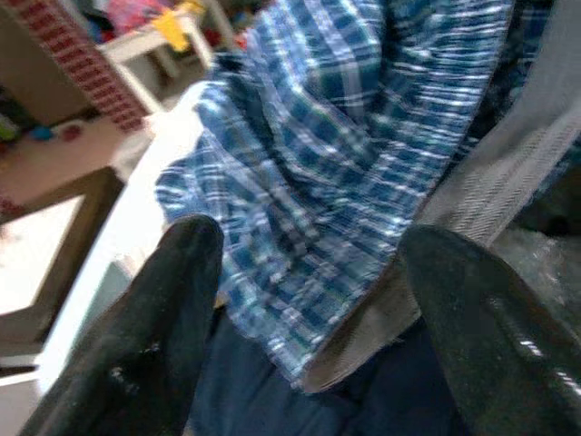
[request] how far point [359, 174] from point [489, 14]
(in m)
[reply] ~0.078 meters
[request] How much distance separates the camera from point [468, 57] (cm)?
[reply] 14.7 centimeters or so.
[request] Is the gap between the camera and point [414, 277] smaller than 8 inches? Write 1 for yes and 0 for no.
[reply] 1
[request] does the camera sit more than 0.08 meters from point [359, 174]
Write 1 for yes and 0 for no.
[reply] 1
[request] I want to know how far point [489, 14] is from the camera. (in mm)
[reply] About 142 millimeters from the camera.
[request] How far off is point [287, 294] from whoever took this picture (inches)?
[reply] Maybe 6.1 inches.
